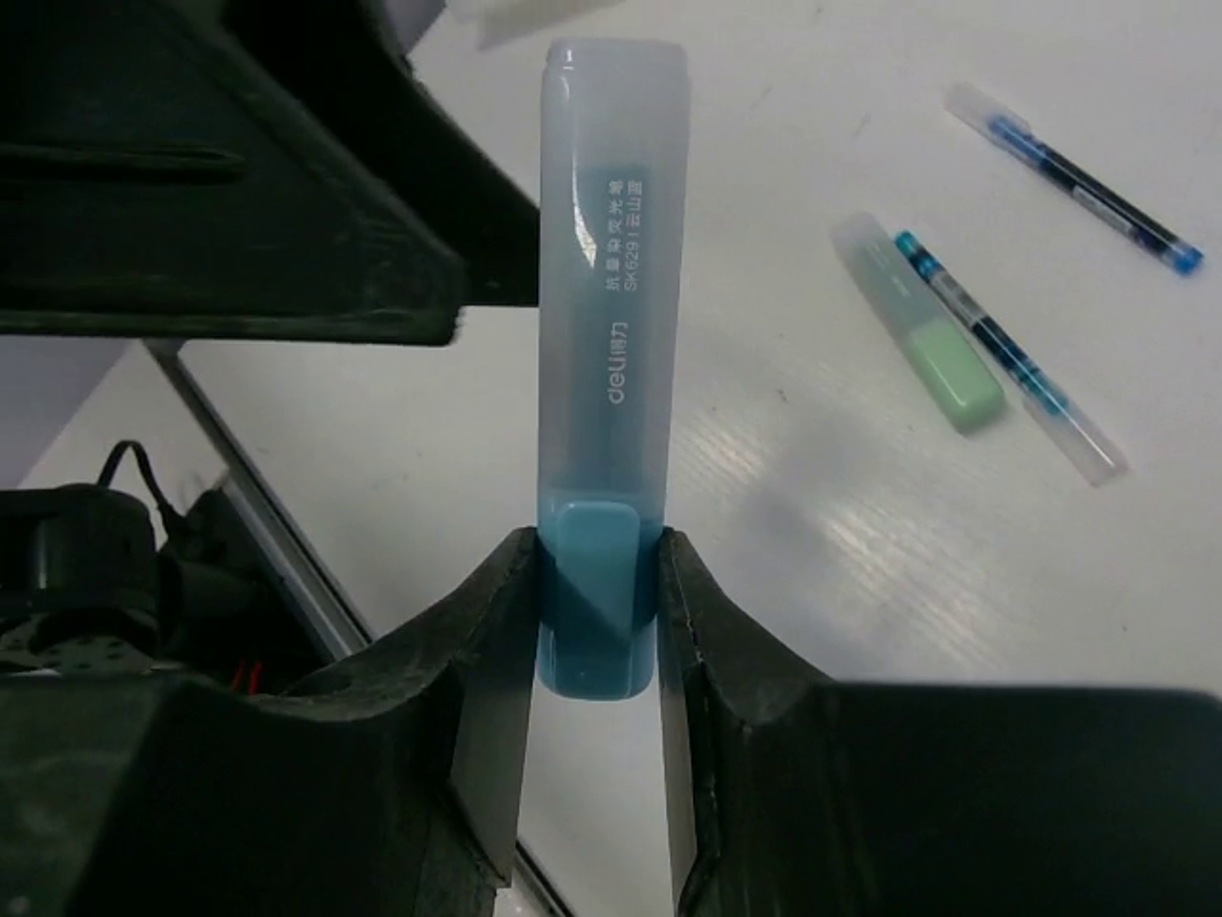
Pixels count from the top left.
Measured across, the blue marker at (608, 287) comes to 23 mm.
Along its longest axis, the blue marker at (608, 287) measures 108 mm.
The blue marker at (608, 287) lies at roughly 119 mm from the camera.
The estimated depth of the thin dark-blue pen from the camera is 314 mm.
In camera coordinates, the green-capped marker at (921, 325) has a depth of 326 mm.
